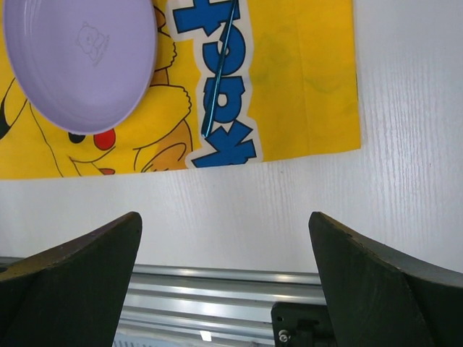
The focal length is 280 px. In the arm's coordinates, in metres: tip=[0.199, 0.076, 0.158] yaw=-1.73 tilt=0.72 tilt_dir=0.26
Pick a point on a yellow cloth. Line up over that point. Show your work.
Yellow cloth: at (288, 105)
Going straight down, the gripper lands at: (274, 165)
Offset right in the picture ≈ 0.011 m
Offset up in the picture ≈ 0.058 m
Picture right, in the arm's axes = (cos(yaw), sin(yaw)) = (cos(-1.73), sin(-1.73)) = (-0.159, -0.987)
Picture up, in the arm's axes = (-sin(yaw), cos(yaw)) = (0.987, -0.159)
Move = offset right × picture right + offset up × picture up = 0.011 × (-0.159, -0.987) + 0.058 × (0.987, -0.159) = (0.055, -0.020) m
New position = tip + move = (0.199, 0.076) + (0.055, -0.020) = (0.254, 0.056) m
Length of the move = √(0.055² + (-0.020)²) = 0.059 m
Lined up to begin with (within 0.02 m)? 0.059 ≥ 0.02, so no
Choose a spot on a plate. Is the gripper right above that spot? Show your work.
Plate: at (82, 54)
Going straight down, the gripper lands at: (274, 165)
Offset right in the picture ≈ -0.222 m
Offset up in the picture ≈ 0.113 m
Picture right, in the arm's axes = (cos(yaw), sin(yaw)) = (cos(-1.73), sin(-1.73)) = (-0.159, -0.987)
Picture up, in the arm's axes = (-sin(yaw), cos(yaw)) = (0.987, -0.159)
Move = offset right × picture right + offset up × picture up = -0.222 × (-0.159, -0.987) + 0.113 × (0.987, -0.159) = (0.147, 0.201) m
New position = tip + move = (0.199, 0.076) + (0.147, 0.201) = (0.346, 0.277) m
Length of the move = √(0.147² + 0.201²) = 0.249 m
Lined up (within 0.02 m)? 0.249 ≥ 0.02, so no
